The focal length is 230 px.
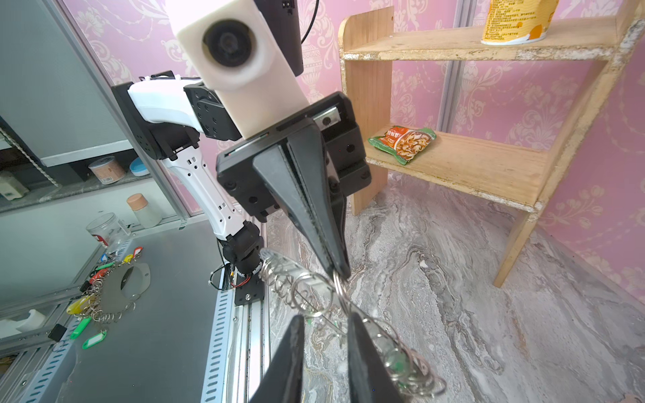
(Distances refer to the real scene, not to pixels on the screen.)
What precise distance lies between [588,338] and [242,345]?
2.153ft

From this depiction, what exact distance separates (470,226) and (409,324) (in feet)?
1.09

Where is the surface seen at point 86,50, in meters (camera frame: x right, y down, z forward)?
(-0.573, -0.328, 0.544)

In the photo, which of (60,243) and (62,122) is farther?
(60,243)

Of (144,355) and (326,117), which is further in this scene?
(144,355)

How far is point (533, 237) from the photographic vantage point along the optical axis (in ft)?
1.89

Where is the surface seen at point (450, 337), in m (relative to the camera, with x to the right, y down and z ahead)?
(0.244, 0.255, 0.438)

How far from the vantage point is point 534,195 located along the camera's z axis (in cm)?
38.6

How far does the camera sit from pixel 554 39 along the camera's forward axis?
29.0cm

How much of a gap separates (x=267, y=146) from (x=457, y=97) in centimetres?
87.9

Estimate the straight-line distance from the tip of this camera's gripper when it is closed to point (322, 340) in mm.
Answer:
433

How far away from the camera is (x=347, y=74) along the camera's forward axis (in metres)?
0.48

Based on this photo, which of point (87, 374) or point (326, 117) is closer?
point (326, 117)

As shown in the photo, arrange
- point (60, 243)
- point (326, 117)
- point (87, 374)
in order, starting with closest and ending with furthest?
1. point (326, 117)
2. point (87, 374)
3. point (60, 243)

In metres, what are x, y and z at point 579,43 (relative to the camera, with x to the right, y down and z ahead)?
(0.291, -0.163, 0.257)

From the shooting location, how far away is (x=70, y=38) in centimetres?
52.2

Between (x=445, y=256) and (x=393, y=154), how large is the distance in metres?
0.28

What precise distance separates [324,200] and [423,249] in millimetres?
558

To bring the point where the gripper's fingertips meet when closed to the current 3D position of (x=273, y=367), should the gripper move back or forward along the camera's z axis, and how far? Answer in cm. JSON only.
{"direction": "back", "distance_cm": 2.9}

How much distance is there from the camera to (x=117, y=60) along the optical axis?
0.58m

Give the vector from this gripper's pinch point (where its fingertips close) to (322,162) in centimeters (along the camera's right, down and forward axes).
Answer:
(0.0, -6.8, 3.4)

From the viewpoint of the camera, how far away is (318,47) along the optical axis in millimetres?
655

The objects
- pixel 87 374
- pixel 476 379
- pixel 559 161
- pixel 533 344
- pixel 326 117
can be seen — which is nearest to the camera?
pixel 326 117

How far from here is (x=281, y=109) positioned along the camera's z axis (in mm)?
153

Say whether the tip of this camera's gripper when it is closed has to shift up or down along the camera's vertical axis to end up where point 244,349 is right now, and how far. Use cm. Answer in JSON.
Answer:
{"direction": "down", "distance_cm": 24.9}

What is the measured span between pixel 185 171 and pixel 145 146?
2.73 inches

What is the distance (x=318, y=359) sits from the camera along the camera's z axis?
44.0cm
